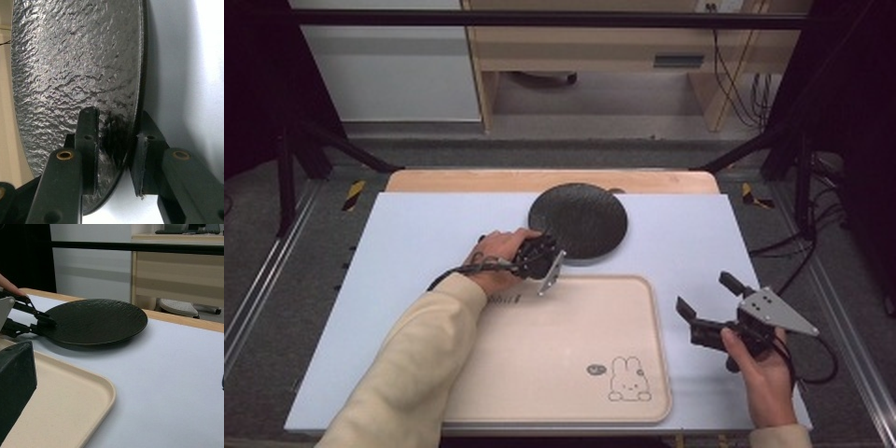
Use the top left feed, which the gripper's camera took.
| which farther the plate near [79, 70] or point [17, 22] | point [17, 22] |
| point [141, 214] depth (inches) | 4.4 |
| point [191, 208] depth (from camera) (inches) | 1.9 |
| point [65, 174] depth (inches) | 2.3 |
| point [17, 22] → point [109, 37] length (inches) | 5.9 |
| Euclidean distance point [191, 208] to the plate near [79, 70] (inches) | 4.0 |
